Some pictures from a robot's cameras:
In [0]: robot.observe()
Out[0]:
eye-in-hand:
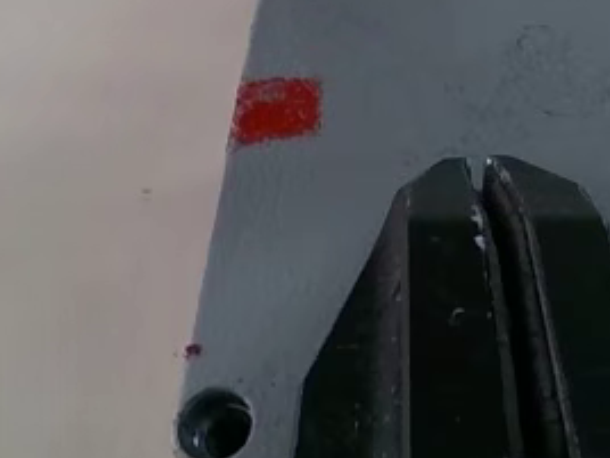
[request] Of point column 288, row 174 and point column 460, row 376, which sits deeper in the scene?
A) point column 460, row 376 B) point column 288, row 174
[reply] B)
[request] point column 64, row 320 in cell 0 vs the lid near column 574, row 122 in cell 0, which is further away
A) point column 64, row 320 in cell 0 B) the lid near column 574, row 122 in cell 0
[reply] A)
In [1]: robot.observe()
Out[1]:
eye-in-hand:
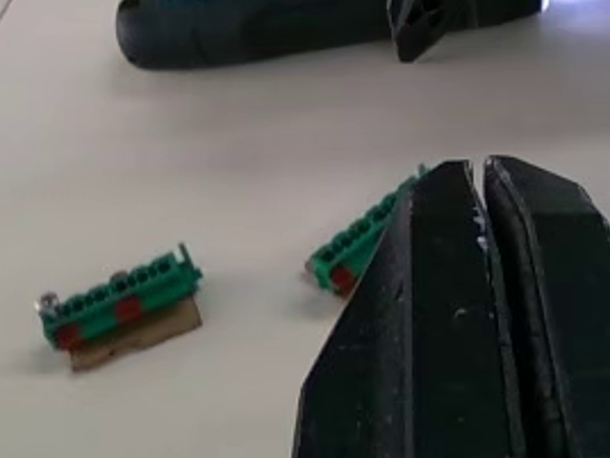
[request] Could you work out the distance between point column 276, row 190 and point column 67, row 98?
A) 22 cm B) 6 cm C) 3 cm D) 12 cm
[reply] D)
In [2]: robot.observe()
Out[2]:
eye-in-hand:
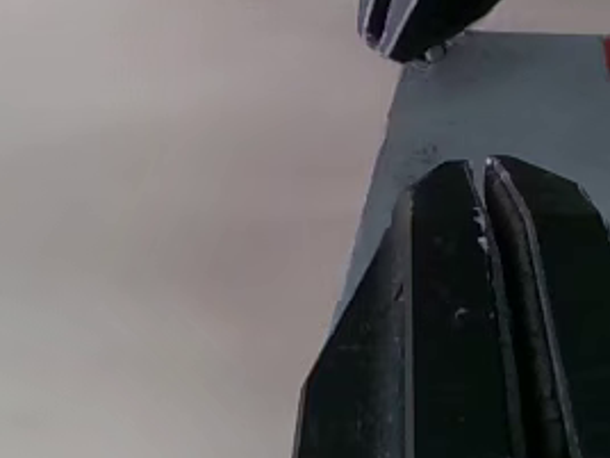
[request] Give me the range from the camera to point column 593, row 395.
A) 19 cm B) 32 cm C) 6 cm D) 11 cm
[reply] C)
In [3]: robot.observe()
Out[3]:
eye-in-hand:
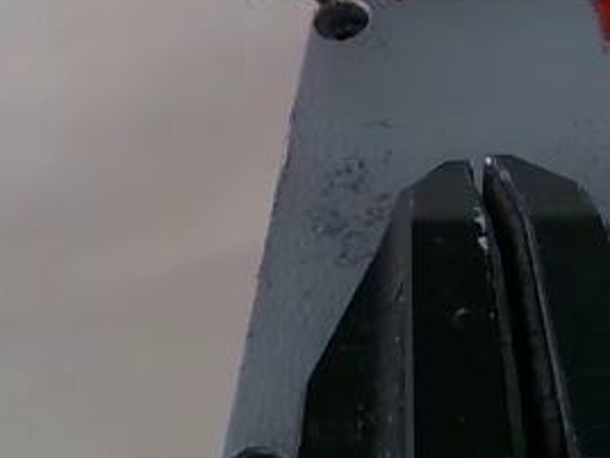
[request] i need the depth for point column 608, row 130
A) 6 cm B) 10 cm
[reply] B)
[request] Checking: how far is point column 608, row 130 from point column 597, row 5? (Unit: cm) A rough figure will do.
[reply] 2 cm
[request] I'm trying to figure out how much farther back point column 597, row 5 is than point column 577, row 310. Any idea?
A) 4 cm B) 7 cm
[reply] A)
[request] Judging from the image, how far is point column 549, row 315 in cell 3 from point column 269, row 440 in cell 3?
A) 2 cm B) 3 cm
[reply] B)
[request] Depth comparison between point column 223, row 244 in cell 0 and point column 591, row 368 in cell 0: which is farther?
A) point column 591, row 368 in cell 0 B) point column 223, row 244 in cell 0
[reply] B)
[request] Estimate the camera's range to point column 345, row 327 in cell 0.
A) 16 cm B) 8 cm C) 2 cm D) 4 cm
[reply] B)
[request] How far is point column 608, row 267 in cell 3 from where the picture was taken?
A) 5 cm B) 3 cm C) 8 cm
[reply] C)
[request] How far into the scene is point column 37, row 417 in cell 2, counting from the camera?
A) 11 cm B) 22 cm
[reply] B)
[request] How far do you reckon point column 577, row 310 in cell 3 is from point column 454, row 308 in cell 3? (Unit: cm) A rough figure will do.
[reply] 1 cm
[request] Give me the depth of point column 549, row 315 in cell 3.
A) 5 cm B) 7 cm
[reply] B)
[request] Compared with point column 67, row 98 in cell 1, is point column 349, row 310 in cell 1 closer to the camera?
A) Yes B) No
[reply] A)
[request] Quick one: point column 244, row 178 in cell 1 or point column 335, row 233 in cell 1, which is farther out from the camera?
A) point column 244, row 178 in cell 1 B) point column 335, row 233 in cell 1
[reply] A)
